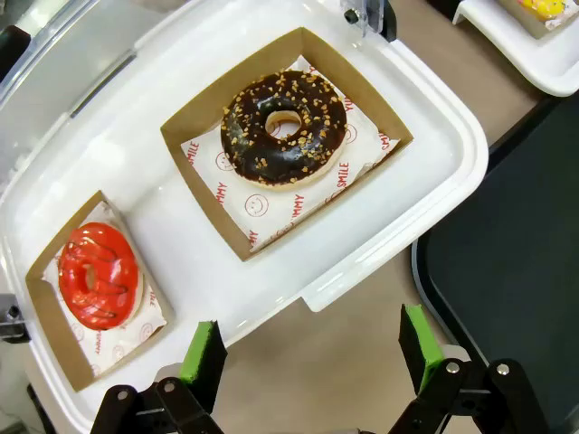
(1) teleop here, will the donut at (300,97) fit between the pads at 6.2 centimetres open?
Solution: no
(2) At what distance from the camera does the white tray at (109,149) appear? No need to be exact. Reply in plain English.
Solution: The camera sees the white tray at (109,149) at a depth of 28 centimetres.
